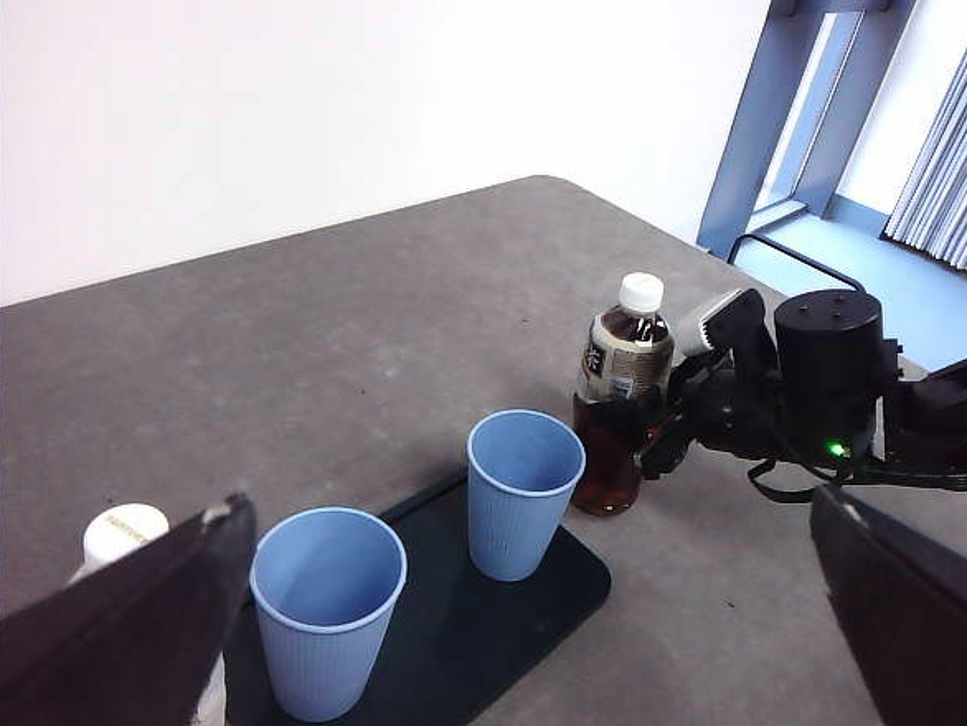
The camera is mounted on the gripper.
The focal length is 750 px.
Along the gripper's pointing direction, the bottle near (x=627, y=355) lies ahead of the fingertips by 40.3 centimeters.
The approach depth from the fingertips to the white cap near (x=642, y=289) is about 41.6 centimeters.
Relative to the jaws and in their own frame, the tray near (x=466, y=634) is 4.9 centimeters left, 30.9 centimeters down and 30.9 centimeters forward.
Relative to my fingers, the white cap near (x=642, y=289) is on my right.
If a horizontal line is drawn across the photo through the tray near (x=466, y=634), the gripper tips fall above it.
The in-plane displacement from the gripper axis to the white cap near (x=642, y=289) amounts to 7.7 centimeters right and 9.2 centimeters down.
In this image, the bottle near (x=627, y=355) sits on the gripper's right.
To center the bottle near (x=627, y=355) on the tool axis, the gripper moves 6.7 centimeters right and 13.8 centimeters down.
